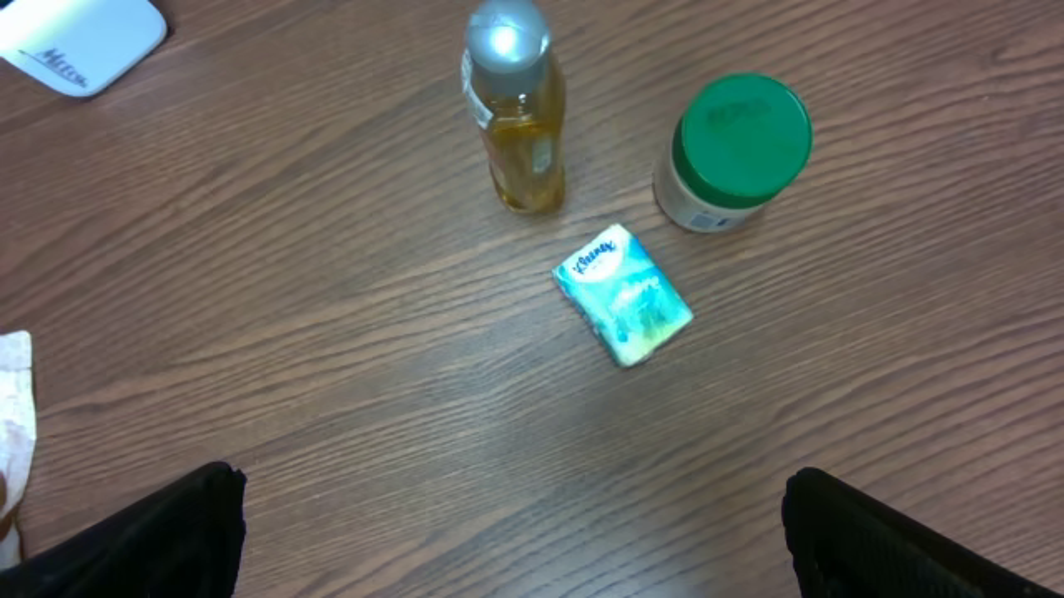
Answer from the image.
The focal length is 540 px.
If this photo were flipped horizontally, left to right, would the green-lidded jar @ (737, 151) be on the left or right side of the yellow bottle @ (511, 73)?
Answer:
Left
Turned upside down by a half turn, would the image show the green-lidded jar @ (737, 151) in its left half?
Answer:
Yes
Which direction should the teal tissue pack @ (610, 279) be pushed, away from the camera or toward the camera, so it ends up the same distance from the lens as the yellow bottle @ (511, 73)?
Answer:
Toward the camera
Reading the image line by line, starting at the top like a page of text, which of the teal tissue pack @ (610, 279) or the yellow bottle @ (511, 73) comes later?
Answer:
The teal tissue pack
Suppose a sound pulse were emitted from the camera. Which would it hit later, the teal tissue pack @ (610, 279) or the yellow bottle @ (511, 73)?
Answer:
The teal tissue pack
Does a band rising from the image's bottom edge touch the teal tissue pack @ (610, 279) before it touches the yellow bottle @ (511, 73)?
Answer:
Yes
